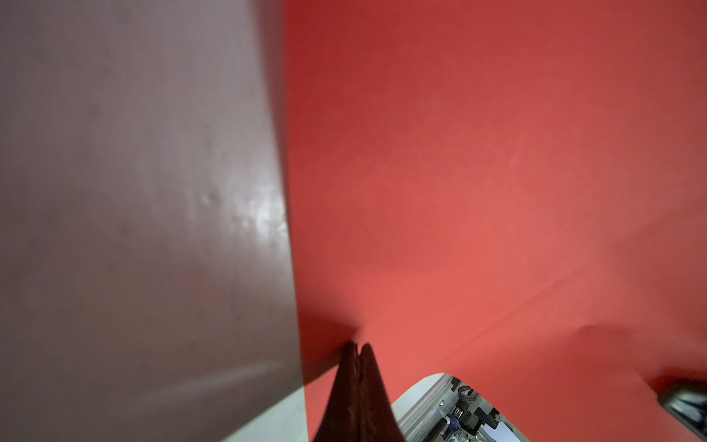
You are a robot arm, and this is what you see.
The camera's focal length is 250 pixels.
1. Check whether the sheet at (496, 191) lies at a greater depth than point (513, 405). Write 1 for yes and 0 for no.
0
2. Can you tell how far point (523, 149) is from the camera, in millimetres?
The distance from the camera to point (523, 149) is 62 mm.
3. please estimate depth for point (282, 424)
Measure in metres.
Seen from the camera, point (282, 424) lies at a depth of 0.091 m.
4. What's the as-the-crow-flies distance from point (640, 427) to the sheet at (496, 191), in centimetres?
A string stretched from point (640, 427) to the sheet at (496, 191) would measure 18.5 cm.
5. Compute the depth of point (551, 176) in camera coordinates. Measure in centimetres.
Measured from the camera, point (551, 176) is 7.3 cm away.
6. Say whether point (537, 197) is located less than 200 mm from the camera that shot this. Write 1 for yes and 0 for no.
1
